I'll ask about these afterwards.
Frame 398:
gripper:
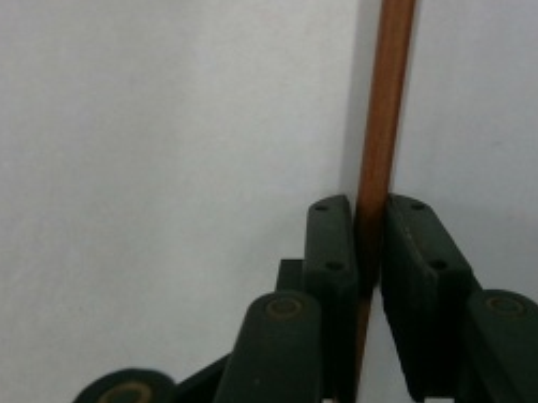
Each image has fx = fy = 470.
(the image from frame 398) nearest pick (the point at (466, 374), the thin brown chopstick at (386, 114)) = point at (466, 374)
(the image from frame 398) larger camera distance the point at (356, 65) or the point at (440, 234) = point at (356, 65)
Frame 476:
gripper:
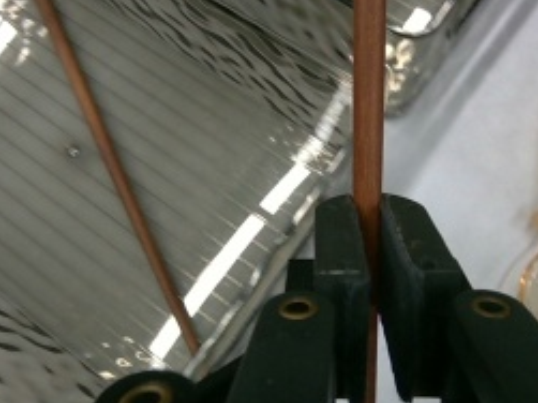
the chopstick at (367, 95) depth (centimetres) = 8
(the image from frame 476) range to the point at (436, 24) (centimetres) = 16
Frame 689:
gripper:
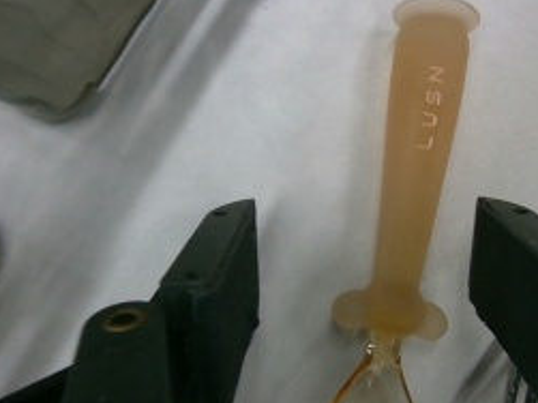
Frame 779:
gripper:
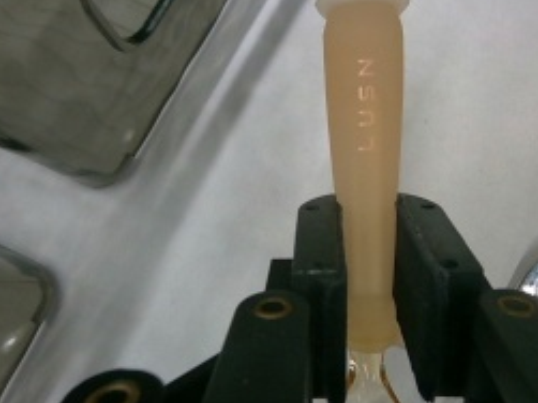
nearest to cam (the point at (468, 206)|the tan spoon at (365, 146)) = tan spoon at (365, 146)
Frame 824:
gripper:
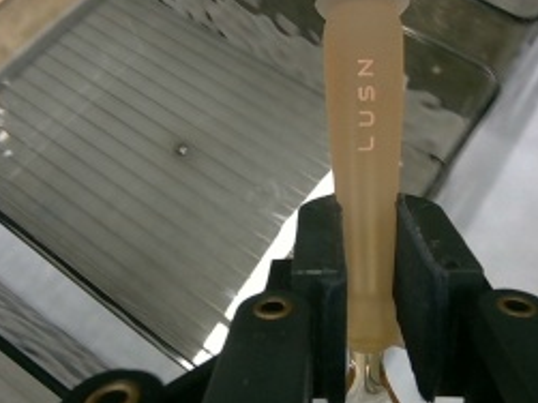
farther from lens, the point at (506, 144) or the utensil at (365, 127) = point at (506, 144)
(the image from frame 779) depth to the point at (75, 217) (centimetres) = 15
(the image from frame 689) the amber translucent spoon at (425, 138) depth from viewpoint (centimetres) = 11
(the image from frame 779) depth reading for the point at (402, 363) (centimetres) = 12
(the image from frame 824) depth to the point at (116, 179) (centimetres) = 26
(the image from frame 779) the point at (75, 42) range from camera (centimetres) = 10
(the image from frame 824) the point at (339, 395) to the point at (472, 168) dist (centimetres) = 20
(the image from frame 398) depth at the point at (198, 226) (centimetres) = 11
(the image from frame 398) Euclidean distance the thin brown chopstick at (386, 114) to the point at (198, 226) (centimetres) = 5
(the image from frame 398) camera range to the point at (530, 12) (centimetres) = 10
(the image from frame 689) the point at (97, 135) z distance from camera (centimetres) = 12
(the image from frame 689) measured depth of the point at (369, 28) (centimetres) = 12
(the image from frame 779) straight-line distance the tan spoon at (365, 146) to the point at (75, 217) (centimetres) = 10
